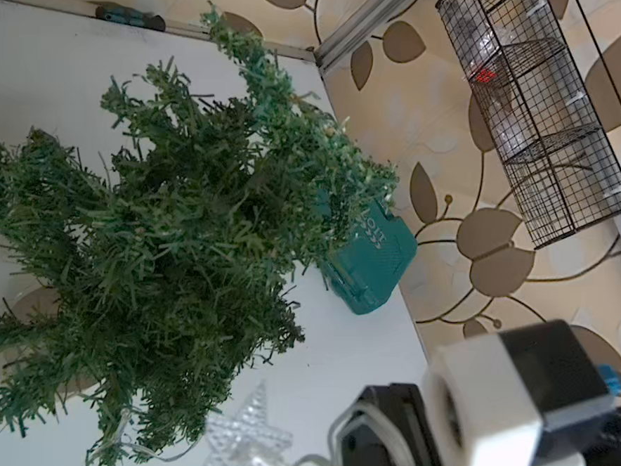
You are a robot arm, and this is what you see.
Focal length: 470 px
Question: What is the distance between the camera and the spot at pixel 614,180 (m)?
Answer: around 0.592 m

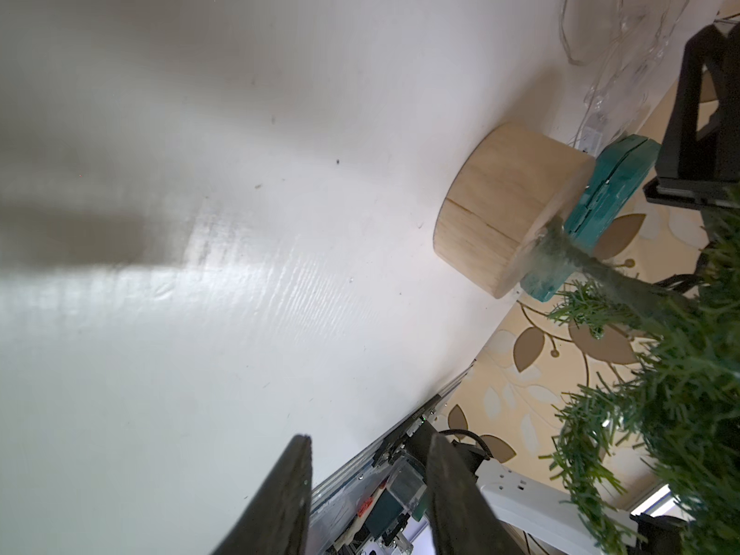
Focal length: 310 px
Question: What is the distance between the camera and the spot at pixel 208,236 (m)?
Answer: around 0.094 m

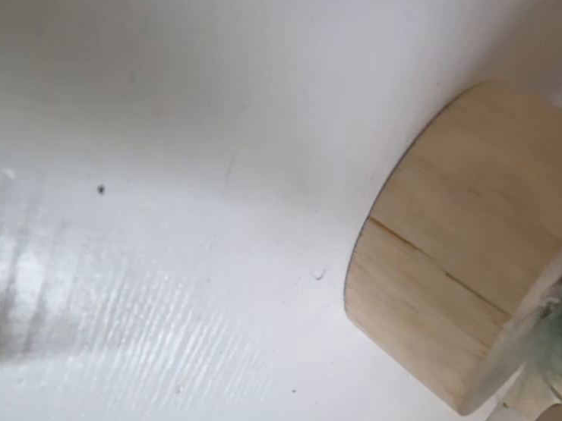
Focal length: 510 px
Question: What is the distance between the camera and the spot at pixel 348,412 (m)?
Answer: around 0.240 m

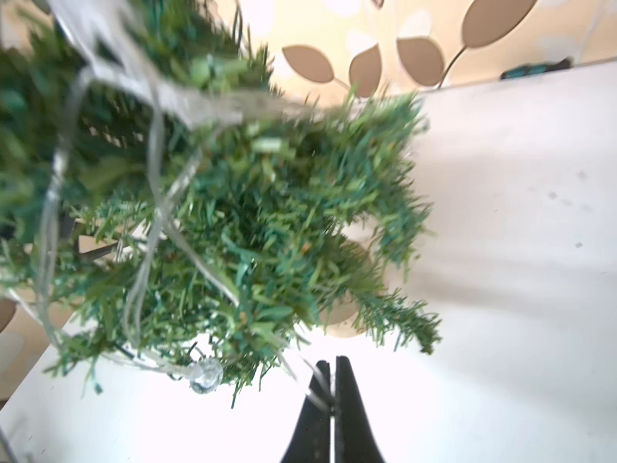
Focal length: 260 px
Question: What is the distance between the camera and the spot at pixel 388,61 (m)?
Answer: around 0.457 m

